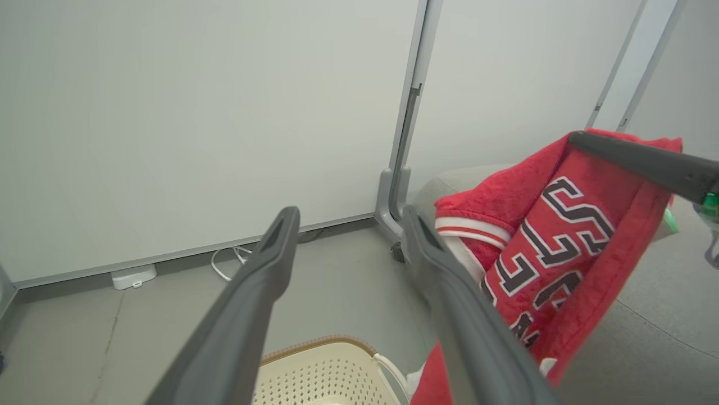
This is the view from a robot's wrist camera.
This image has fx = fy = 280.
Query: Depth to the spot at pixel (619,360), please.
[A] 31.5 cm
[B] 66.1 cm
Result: [A]
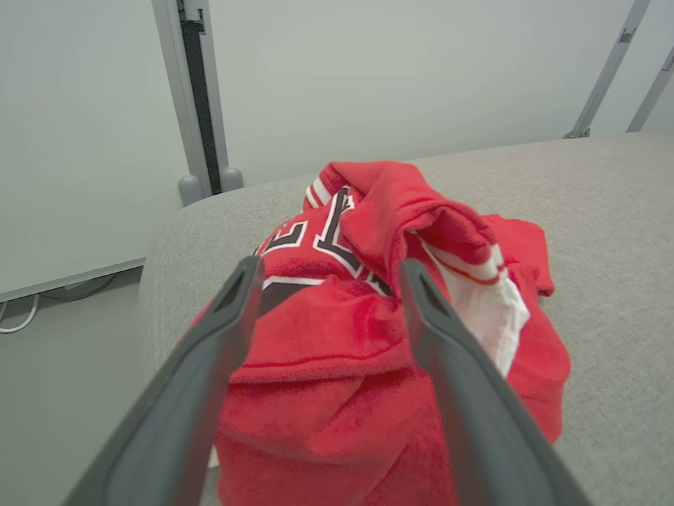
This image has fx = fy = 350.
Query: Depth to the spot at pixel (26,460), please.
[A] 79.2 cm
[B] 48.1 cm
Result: [B]
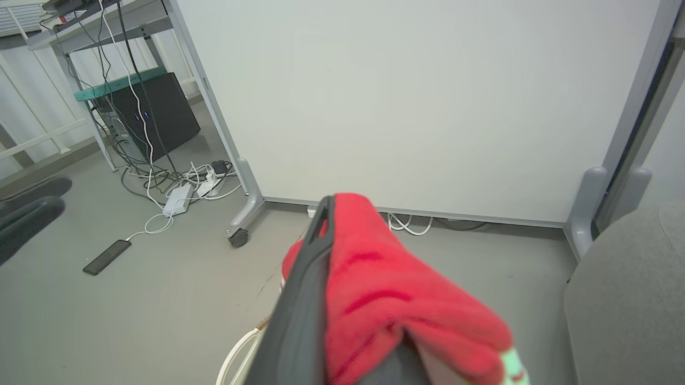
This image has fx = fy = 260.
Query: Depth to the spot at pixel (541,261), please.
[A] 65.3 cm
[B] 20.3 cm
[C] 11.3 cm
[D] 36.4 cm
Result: [A]
